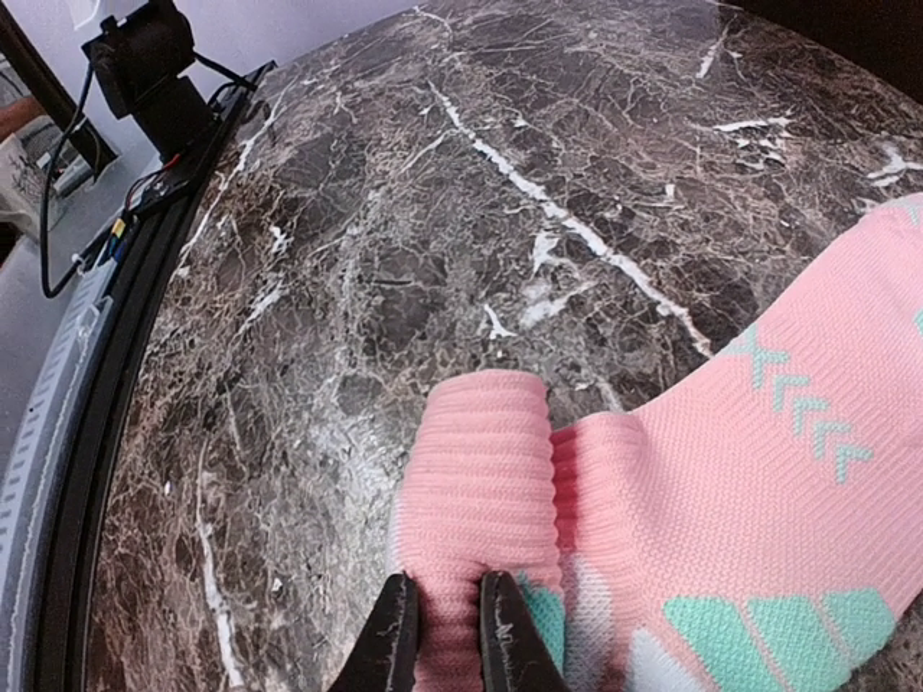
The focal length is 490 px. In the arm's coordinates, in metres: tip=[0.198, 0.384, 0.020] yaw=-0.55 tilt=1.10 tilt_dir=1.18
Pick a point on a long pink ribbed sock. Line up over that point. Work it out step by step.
Long pink ribbed sock: at (726, 532)
Where the gripper would land: (477, 607)
Gap right in the image ~ 0.059 m
Gap up in the image ~ 0.008 m
Image right, in the arm's axes = (cos(yaw), sin(yaw)) = (cos(-0.55), sin(-0.55)) = (0.853, -0.523)
Image up, in the arm's axes = (-sin(yaw), cos(yaw)) = (0.523, 0.853)
Move = gap right * image right + gap up * image up = 0.059 * (0.853, -0.523) + 0.008 * (0.523, 0.853) = (0.055, -0.024) m
Goal = tip + move = (0.198, 0.384) + (0.055, -0.024) = (0.253, 0.360) m
Distance to move = sqrt(0.055**2 + (-0.024)**2) = 0.060 m
Lined up to begin with (within 0.02 m)? 0.060 >= 0.02, so no
